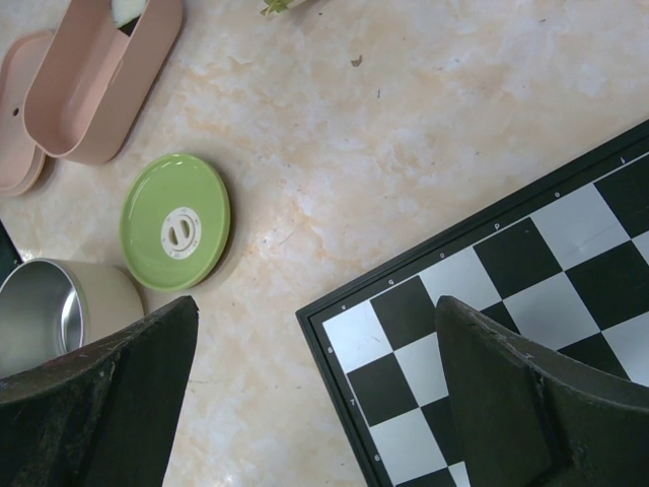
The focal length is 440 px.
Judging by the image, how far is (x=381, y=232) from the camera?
0.302 metres

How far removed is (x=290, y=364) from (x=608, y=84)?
0.273 m

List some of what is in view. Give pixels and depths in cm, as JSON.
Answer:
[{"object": "chessboard", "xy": [607, 254], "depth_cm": 22.8}]

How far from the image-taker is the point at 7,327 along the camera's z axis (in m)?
0.371

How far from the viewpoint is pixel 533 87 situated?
0.890ft

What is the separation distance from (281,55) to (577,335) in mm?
290

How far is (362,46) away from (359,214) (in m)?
0.126

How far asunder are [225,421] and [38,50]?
45.2cm

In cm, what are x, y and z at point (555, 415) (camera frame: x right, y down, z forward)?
(3.9, 2.9, 7.3)

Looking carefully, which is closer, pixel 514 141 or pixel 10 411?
pixel 10 411

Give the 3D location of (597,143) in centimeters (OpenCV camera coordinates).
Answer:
(16.0, -5.8, 25.3)

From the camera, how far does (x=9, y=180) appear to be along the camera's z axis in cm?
47.3

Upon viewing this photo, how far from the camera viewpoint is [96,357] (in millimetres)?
91

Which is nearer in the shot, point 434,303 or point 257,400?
point 434,303

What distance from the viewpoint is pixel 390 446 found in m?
0.263

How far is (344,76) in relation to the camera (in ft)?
1.074

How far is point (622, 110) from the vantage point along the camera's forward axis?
0.820 ft

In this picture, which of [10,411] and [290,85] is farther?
[290,85]
